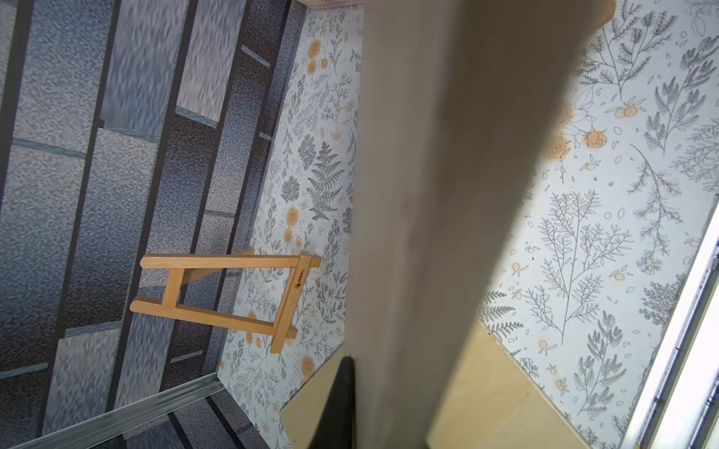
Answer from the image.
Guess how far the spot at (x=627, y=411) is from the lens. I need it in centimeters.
26.0 cm.

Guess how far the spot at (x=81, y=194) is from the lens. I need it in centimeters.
42.9 cm.

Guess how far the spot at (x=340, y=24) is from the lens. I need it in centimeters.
53.4 cm.

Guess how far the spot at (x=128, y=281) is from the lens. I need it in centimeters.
51.0 cm.

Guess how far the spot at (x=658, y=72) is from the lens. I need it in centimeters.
26.8 cm.

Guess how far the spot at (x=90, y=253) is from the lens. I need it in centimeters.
45.6 cm.

